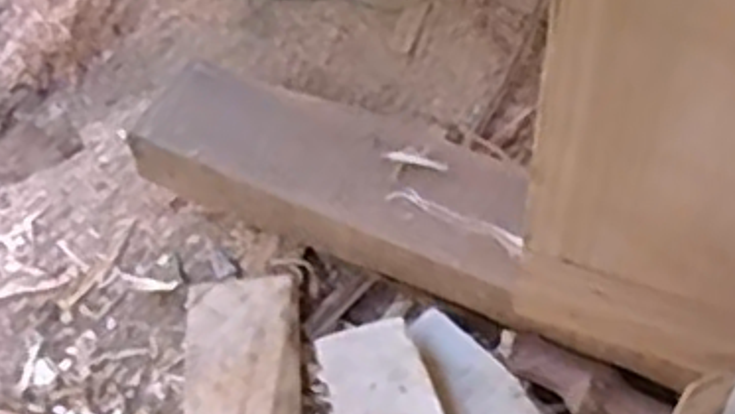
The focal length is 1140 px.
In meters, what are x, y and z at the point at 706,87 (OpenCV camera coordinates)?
(0.194, -0.068, 0.647)

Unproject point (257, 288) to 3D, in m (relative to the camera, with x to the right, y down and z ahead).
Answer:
(-0.092, 0.070, 0.976)

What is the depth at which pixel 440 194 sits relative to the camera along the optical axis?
966 mm

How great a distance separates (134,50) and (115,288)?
0.340 metres

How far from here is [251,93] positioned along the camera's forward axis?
103.4cm

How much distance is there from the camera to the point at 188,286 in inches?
39.64

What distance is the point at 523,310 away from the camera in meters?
0.900

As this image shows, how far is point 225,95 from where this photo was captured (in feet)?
3.405

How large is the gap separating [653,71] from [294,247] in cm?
42.4

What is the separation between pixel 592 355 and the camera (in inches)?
35.40

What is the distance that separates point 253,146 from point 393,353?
0.732 ft

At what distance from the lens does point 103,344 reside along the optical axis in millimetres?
1014

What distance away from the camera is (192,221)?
42.36 inches

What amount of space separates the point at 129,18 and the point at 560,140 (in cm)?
69.1

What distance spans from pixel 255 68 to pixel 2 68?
0.297 metres

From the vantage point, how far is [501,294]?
0.931 m

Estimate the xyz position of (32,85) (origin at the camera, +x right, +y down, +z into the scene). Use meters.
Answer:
(-0.356, -0.127, 1.294)
